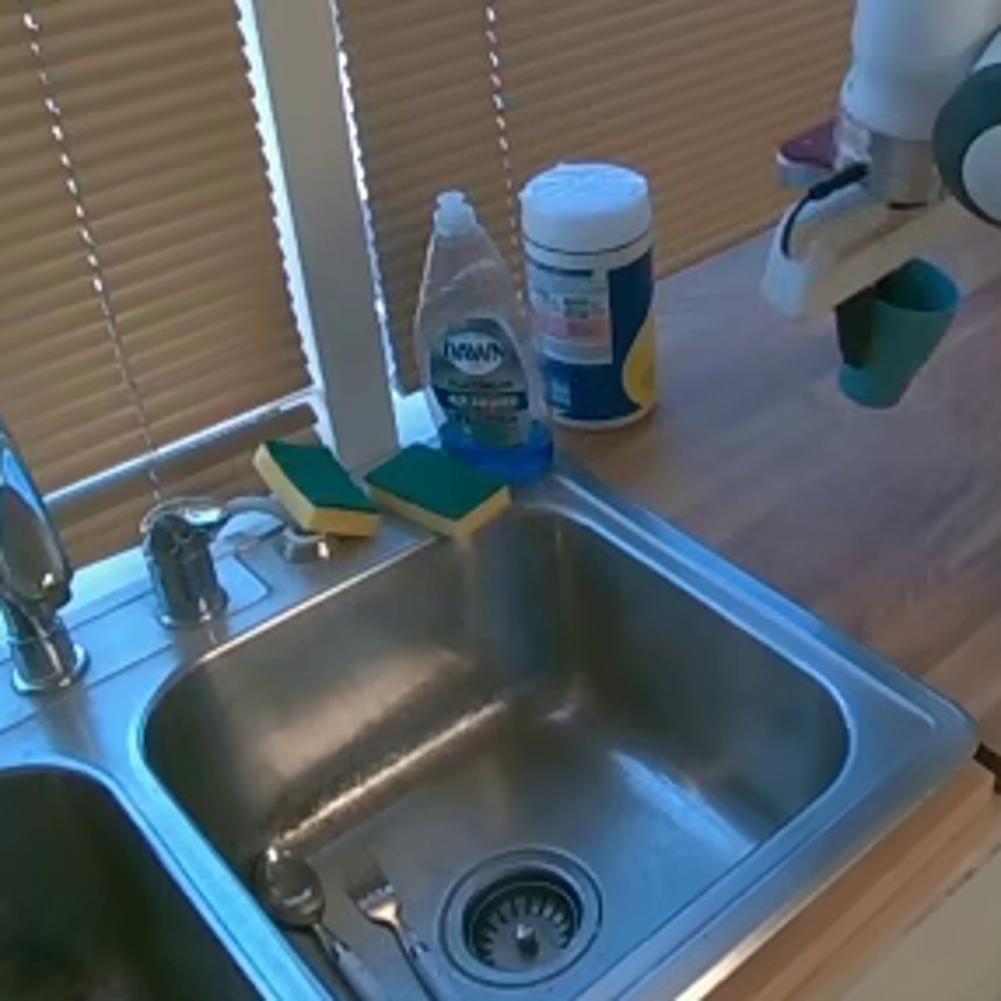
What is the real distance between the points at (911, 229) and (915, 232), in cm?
0.7
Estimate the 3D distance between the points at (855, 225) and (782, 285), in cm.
6.0
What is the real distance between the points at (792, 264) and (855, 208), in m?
0.05
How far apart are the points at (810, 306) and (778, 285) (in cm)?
2.5
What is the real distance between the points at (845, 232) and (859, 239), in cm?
2.7
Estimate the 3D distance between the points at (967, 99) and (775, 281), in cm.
20.4
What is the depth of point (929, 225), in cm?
97.1
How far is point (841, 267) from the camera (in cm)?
91.7
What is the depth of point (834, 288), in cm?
92.6
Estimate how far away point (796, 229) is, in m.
0.88
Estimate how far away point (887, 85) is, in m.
0.85
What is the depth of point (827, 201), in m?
0.89
